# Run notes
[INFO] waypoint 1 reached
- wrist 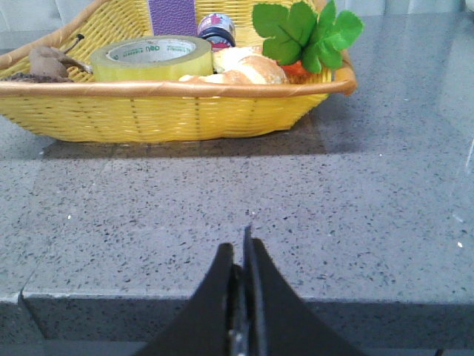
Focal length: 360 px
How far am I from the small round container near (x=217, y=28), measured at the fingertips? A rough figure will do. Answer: 36 cm
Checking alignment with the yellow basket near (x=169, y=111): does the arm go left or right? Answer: left
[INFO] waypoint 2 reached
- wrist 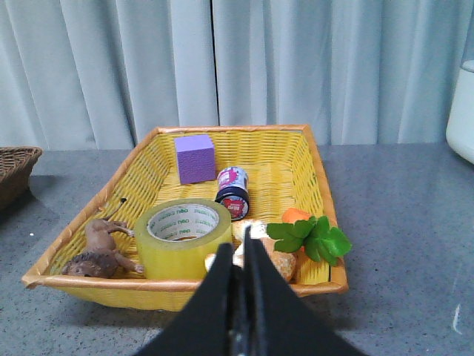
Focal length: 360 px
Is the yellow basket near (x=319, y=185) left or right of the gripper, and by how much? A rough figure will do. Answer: 10 cm right
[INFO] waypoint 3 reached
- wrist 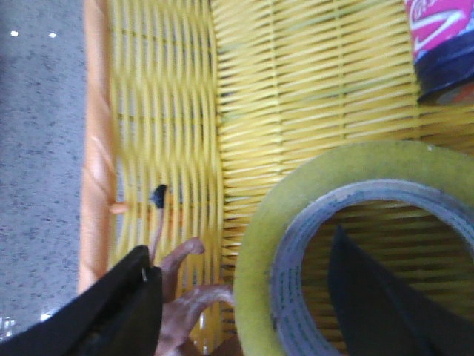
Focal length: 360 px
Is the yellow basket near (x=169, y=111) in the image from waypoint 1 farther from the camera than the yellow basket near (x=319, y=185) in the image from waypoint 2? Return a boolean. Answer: false
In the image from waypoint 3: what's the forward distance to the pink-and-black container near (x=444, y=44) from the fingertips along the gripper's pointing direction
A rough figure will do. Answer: 5 cm
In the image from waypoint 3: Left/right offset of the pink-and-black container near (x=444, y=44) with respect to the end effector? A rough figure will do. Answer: 8 cm right
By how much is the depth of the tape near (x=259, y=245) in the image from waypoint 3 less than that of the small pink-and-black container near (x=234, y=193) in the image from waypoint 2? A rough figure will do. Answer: 35 cm
